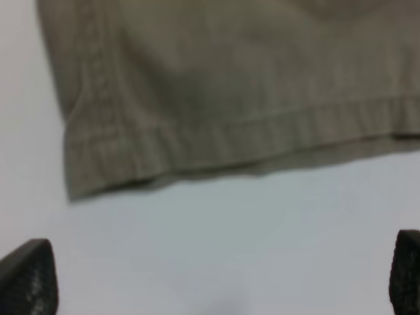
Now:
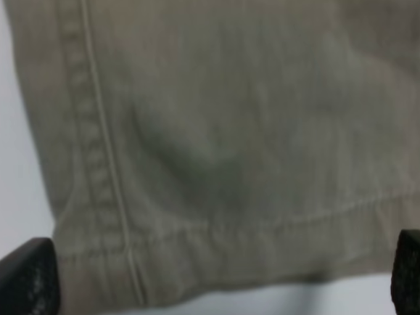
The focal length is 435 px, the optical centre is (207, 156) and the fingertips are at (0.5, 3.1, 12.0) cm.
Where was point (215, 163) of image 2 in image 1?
[182, 73]
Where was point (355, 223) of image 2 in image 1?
[285, 127]
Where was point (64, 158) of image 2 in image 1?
[74, 68]
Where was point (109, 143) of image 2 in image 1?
[108, 55]
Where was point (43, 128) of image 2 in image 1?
[59, 47]
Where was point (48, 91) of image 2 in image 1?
[63, 19]
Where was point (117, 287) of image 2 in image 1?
[114, 163]
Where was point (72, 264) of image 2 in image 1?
[81, 148]
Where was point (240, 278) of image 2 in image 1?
[202, 164]
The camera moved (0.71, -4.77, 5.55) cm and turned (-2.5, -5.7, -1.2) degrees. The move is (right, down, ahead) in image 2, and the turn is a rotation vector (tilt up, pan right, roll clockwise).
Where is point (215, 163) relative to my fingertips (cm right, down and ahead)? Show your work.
Match in image 1: (182, 73)
Lens distortion: small
Corrected for the turn = (182, 73) rotated by (2.5, 5.7, 1.2) degrees = (227, 53)
Parallax in y = 53 − 163 = -110 px
Pixels from centre = 53 − 156 = -103 px
Depth = (focal length × move down − pixels from centre × move ahead) ÷ parallax = (435 × (-4.77) − (-103) × 5.55) ÷ (-110) = (-2074.95 − (-571.65)) ÷ (-110) = -1503.3 ÷ (-110) = 13.7 cm
Right of the camera = (x − centre x) × depth ÷ focal length = (215 − 207) × 13.7 ÷ 435 = 0.3 cm
Down from the camera = (y − centre y) × depth ÷ focal length = (163 − 156) × 13.7 ÷ 435 = 0.2 cm
Offset = (right, down, depth) − fingertips = (0.3, 0.2, 13.7) − (0.5, 3.1, 12.0) = (-0.2, -2.9, 1.7) cm
Between the fingers? no
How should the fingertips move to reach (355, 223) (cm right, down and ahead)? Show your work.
Match in image 1: (285, 127)
Lens distortion: small
Corrected for the turn = (285, 127) rotated by (2.5, 5.7, 1.2) degrees = (332, 109)
Parallax in y = 109 − 223 = -114 px
Pixels from centre = 109 − 156 = -47 px
Depth = (focal length × move down − pixels from centre × move ahead) ÷ parallax = (435 × (-4.77) − (-47) × 5.55) ÷ (-114) = (-2074.95 − (-260.85)) ÷ (-114) = -1814.1 ÷ (-114) = 15.9 cm
Right of the camera = (x − centre x) × depth ÷ focal length = (355 − 207) × 15.9 ÷ 435 = 5.4 cm
Down from the camera = (y − centre y) × depth ÷ focal length = (223 − 156) × 15.9 ÷ 435 = 2.4 cm
Offset = (right, down, depth) − fingertips = (5.4, 2.4, 15.9) − (0.5, 3.1, 12.0) = (4.9, -0.7, 3.9) cm
Between the fingers? no
